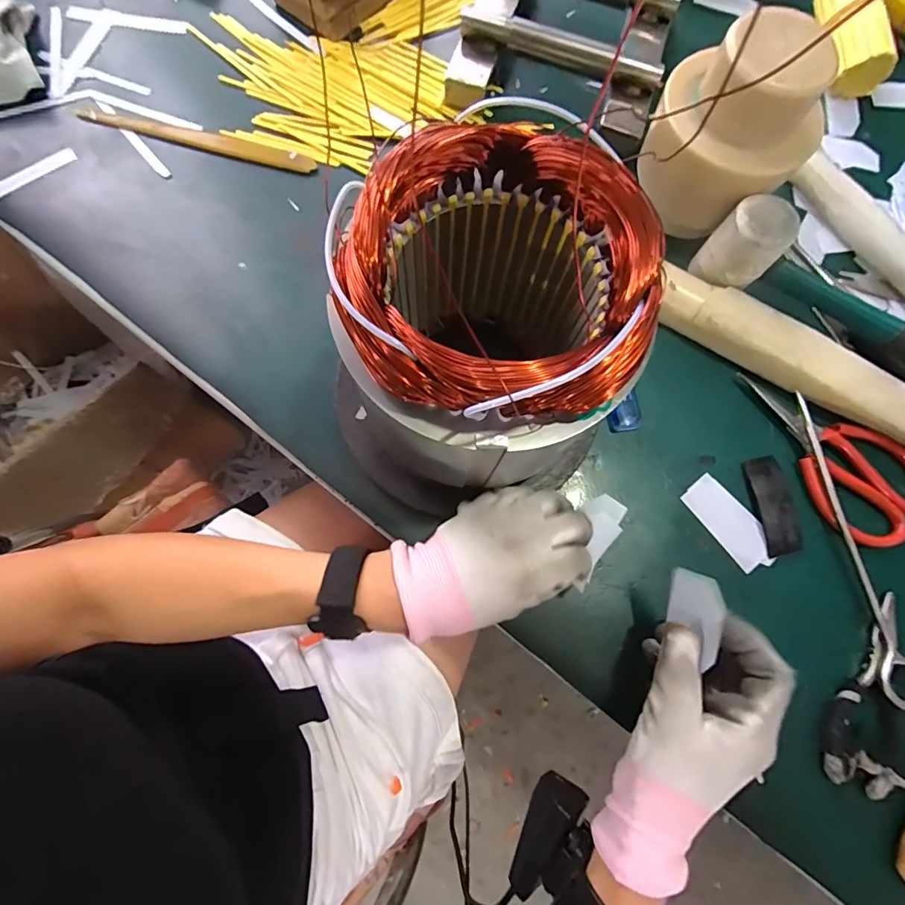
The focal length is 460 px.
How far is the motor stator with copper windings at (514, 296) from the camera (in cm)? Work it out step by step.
Opposite edges: (440, 121), (440, 517)
Physical size across the view ≈ 22.8 cm
Size in the image = 517 − 121 = 396 px
Distance from the camera = focal length × physical size ÷ size in the image = 460 × 22.8 ÷ 396 = 26.5 cm
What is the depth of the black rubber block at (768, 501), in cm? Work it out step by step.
Opposite edges: (758, 457), (788, 554)
Physical size across the view ≈ 7.6 cm
Size in the image = √((788 − 758)² + (554 − 457)²) = 102 px
Distance from the camera = focal length × physical size ÷ size in the image = 460 × 7.6 ÷ 102 = 34.3 cm
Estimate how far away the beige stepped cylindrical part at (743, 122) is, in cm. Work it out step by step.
Opposite edges: (643, 189), (834, 45)
Physical size across the view ≈ 17.9 cm
Size in the image = √((834 − 643)² + (189 − 45)²) = 239 px
Distance from the camera = focal length × physical size ÷ size in the image = 460 × 17.9 ÷ 239 = 34.5 cm
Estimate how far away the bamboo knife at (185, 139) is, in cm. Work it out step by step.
Opposite edges: (78, 111), (317, 170)
Physical size across the view ≈ 21.3 cm
Size in the image = √((317 − 78)² + (170 − 111)²) = 246 px
Distance from the camera = focal length × physical size ÷ size in the image = 460 × 21.3 ÷ 246 = 39.8 cm
